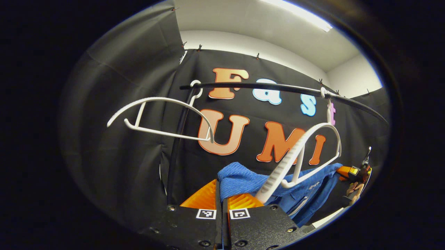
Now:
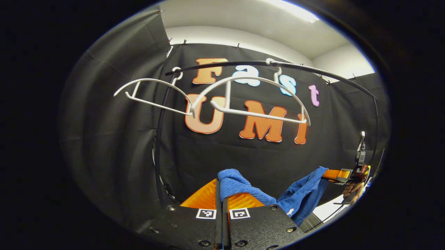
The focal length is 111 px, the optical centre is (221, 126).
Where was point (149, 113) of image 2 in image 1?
[158, 126]
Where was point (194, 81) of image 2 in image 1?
[210, 95]
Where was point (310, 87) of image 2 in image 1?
[328, 106]
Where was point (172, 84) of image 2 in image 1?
[190, 105]
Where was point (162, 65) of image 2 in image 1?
[174, 71]
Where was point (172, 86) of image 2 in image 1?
[189, 107]
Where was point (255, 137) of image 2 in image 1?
[271, 160]
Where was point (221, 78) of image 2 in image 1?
[240, 94]
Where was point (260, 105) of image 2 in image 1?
[281, 127]
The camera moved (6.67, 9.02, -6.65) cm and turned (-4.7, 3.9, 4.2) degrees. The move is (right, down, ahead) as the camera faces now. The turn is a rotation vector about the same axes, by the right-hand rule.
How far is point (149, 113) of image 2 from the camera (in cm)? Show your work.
Match in image 1: (158, 126)
Lens distortion: too large to triangulate
Estimated depth: about 68.9 cm
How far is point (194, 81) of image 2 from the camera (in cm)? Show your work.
Match in image 1: (210, 95)
Lens distortion: too large to triangulate
Estimated depth: about 79.1 cm
